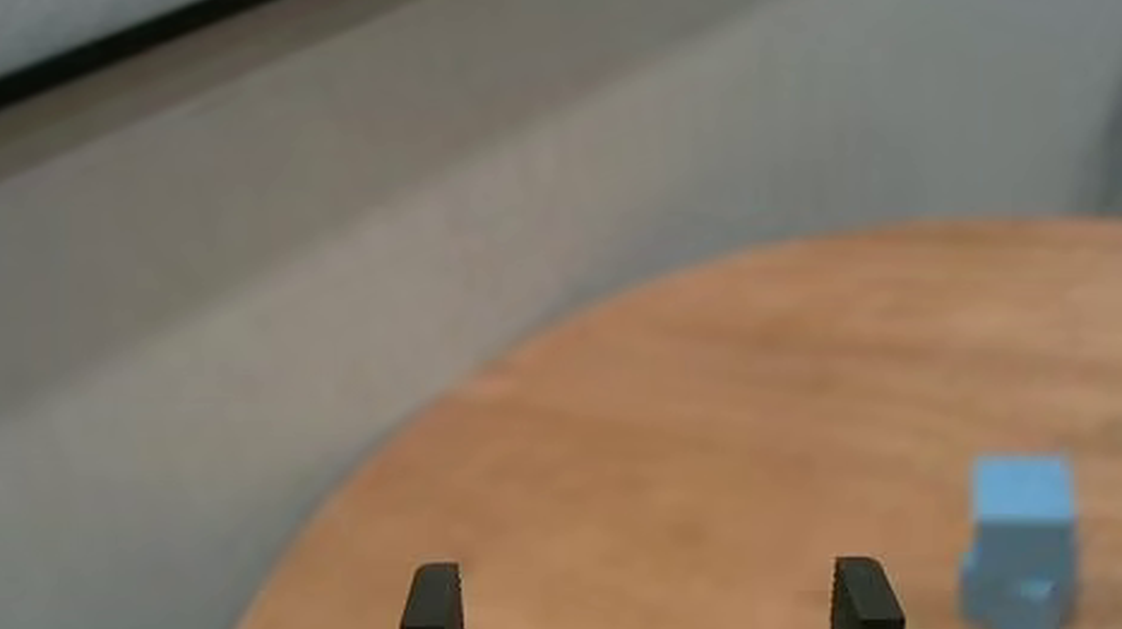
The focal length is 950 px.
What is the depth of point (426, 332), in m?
0.540
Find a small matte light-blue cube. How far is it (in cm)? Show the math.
Location: (1022, 495)
Endpoints: (1024, 457), (1024, 579)
Size in the image = 579 − 457 = 122 px
Physical size ≈ 4.0 cm
Distance from the camera = focal length × physical size / size in the image = 950 × 4.0 / 122 = 31.1 cm
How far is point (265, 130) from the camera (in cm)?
44.9
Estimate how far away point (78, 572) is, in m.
0.440
